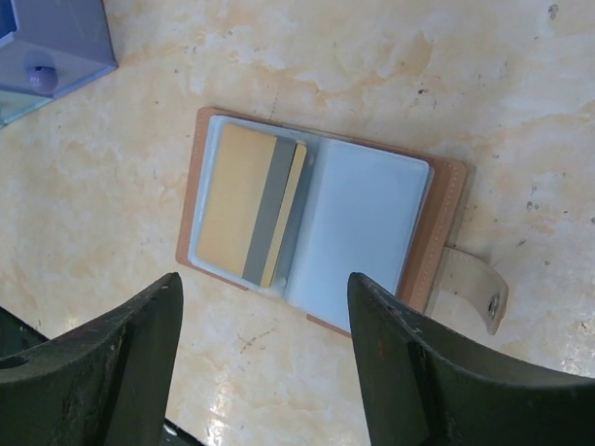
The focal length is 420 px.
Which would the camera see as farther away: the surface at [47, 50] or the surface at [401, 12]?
The surface at [47, 50]

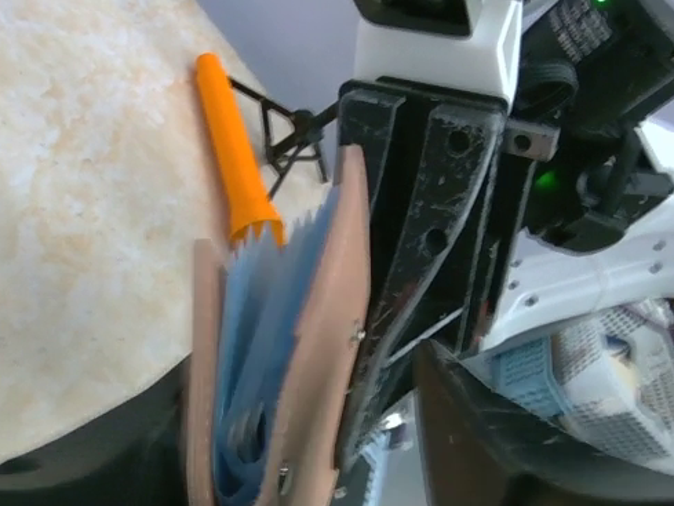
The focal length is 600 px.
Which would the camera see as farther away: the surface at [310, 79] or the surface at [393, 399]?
The surface at [310, 79]

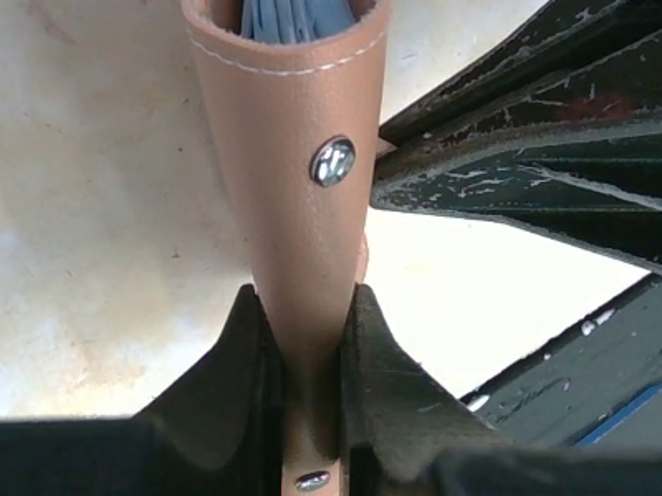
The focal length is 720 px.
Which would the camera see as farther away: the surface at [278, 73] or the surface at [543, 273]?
The surface at [543, 273]

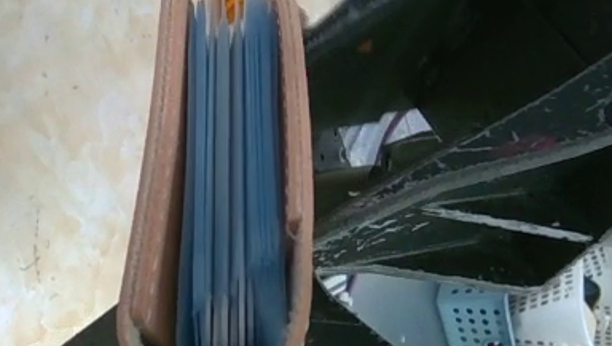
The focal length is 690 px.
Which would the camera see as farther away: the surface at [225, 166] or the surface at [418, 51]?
The surface at [418, 51]

